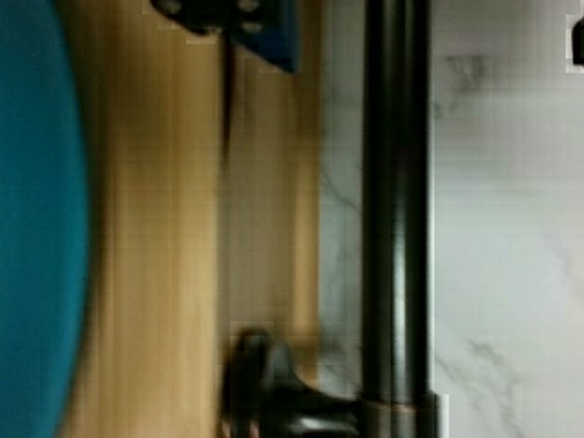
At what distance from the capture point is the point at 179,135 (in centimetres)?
13.5

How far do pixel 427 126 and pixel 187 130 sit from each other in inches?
2.91

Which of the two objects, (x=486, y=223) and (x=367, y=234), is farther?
(x=486, y=223)

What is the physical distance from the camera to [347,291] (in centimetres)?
25.8

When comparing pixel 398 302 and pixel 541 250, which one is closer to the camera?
pixel 398 302

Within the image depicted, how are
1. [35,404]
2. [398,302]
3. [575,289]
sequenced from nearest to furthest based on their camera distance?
1. [35,404]
2. [398,302]
3. [575,289]

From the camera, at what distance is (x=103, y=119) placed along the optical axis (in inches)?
5.46

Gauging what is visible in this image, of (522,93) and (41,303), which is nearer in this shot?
(41,303)

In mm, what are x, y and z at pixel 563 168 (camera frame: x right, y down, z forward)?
(115, -21, 234)

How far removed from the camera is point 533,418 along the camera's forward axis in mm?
235

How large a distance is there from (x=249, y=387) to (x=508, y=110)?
16.3 cm

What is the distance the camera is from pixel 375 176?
16.6cm

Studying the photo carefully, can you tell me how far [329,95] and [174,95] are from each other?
0.447 ft

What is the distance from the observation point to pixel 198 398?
134 mm

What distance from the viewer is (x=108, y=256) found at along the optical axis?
0.457 ft

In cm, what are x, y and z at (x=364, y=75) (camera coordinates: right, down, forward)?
(2.2, -4.4, 17.2)

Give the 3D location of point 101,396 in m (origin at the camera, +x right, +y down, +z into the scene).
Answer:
(-0.046, 0.043, 0.140)

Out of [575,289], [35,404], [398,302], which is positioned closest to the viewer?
[35,404]

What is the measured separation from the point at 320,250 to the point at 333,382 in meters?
0.060

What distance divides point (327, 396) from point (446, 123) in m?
0.136

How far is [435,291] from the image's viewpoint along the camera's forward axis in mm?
247

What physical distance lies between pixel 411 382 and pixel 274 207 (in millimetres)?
79

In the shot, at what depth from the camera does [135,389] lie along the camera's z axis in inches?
5.43
